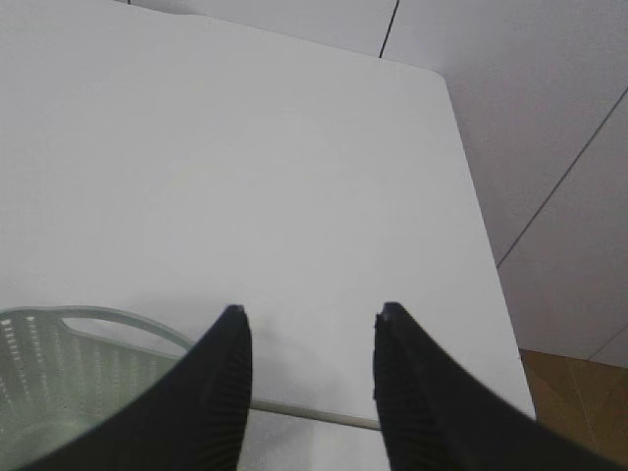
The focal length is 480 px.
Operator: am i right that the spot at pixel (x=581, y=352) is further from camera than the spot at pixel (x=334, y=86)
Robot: yep
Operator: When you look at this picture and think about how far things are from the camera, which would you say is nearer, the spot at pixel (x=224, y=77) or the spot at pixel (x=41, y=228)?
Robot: the spot at pixel (x=41, y=228)
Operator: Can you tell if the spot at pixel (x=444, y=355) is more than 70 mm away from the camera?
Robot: yep
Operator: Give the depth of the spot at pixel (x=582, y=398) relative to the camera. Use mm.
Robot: 1193 mm
